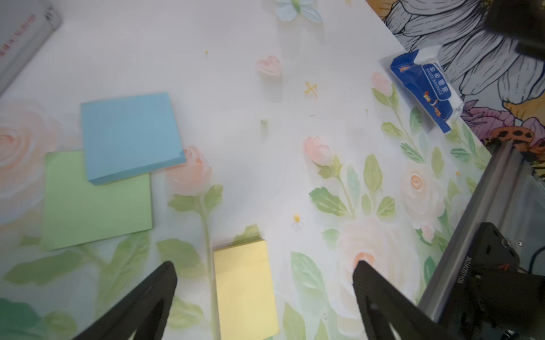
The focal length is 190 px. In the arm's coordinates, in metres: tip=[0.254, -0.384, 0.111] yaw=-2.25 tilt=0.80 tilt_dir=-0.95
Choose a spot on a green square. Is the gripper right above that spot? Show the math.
Green square: pixel (88, 212)
Going straight down, the gripper lands at: (240, 249)
Error right in the picture ≈ -0.135 m
Error up in the picture ≈ 0.031 m
Picture right, in the arm's axes = (cos(yaw), sin(yaw)) = (cos(-2.25), sin(-2.25)) = (-0.628, -0.778)
Picture up, in the arm's axes = (-sin(yaw), cos(yaw)) = (0.778, -0.628)
Move = error right · picture right + error up · picture up = -0.135 · (-0.628, -0.778) + 0.031 · (0.778, -0.628) = (0.109, 0.086) m
New position = tip + move = (0.254, -0.384) + (0.109, 0.086) = (0.363, -0.298) m
Distance to move = √(0.109² + 0.086²) = 0.139 m
Lined up (within 0.02 m)? 0.139 ≥ 0.02, so no
